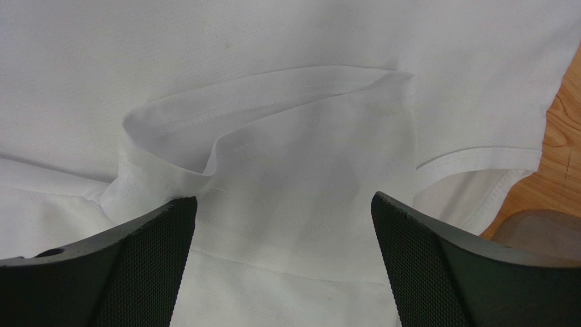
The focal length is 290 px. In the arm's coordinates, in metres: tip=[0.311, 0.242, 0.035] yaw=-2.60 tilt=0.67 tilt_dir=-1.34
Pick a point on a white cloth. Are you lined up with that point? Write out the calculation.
White cloth: at (289, 131)
Spot straight below the gripper: (278, 184)
Gap right in the picture ≈ 0.006 m
Gap up in the picture ≈ 0.030 m
Picture right, in the arm's axes = (cos(yaw), sin(yaw)) = (cos(-2.60), sin(-2.60)) = (-0.857, -0.516)
Picture up, in the arm's axes = (-sin(yaw), cos(yaw)) = (0.516, -0.857)
Move = gap right * picture right + gap up * picture up = 0.006 * (-0.857, -0.516) + 0.030 * (0.516, -0.857) = (0.010, -0.029) m
New position = tip + move = (0.311, 0.242) + (0.010, -0.029) = (0.321, 0.213) m
Length of the move = sqrt(0.010^2 + (-0.029)^2) = 0.031 m
Lined up (within 0.02 m)? 0.031 >= 0.02, so no
